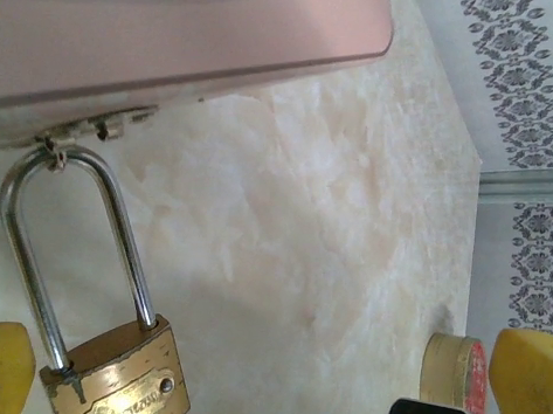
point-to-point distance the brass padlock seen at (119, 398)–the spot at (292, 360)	6.9 inches
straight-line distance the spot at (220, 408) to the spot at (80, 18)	7.6 inches
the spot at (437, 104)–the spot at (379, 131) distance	7.0 inches
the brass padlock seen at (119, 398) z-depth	4.1 inches
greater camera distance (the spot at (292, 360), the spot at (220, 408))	the spot at (292, 360)
